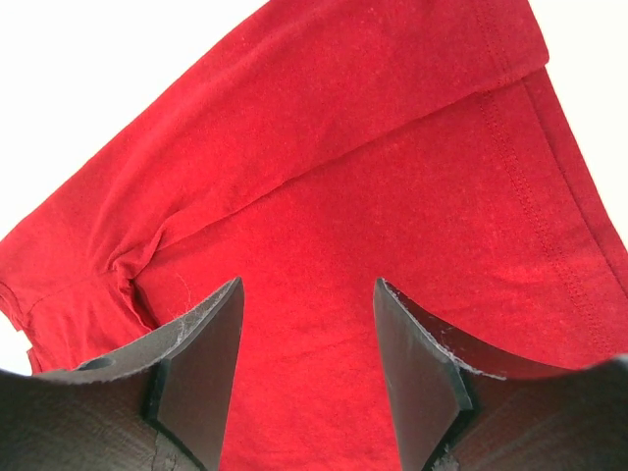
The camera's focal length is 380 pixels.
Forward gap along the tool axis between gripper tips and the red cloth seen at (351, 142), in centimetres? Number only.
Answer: 13.5
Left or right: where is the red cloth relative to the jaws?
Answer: right
